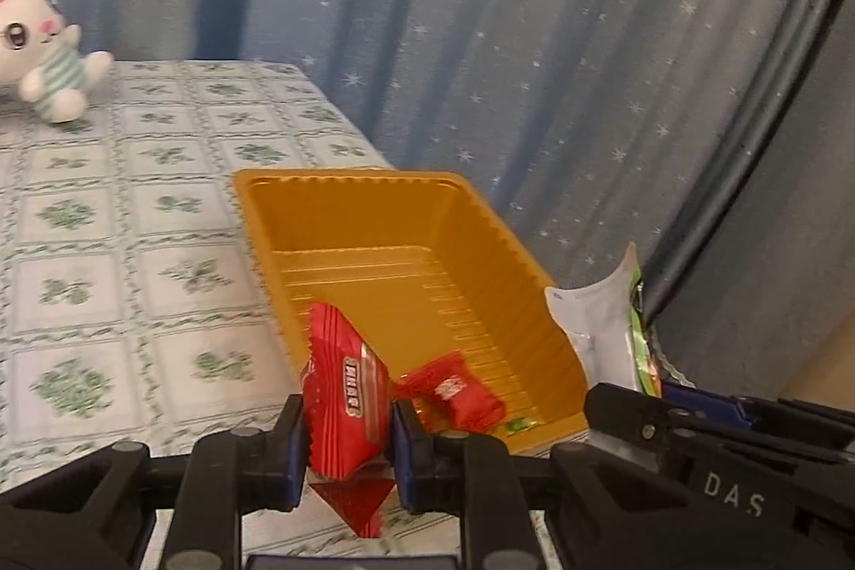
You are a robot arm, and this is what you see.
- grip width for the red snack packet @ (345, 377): 2.2 cm
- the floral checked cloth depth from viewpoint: 34.4 cm
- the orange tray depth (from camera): 47.5 cm
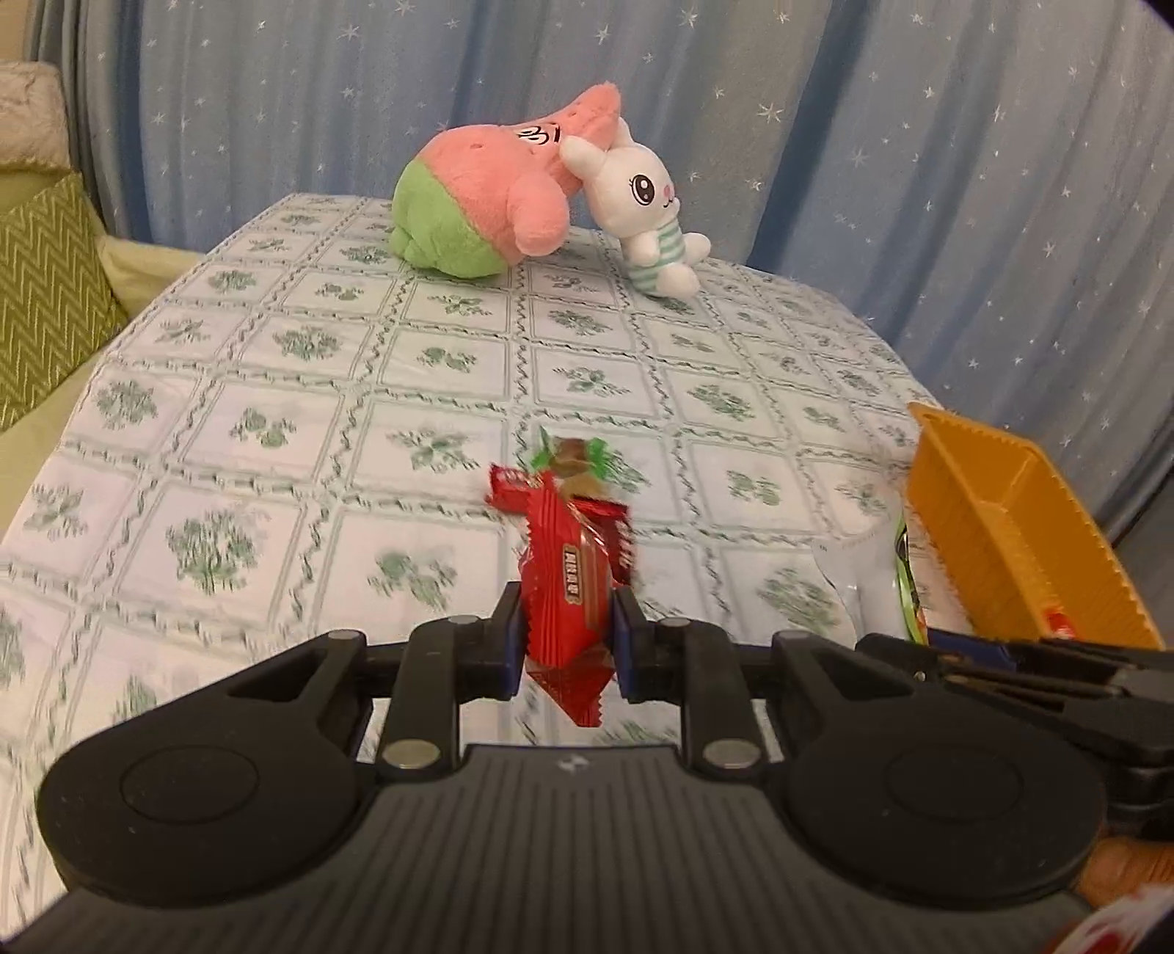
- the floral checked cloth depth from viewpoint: 25.1 cm
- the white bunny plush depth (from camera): 43.9 cm
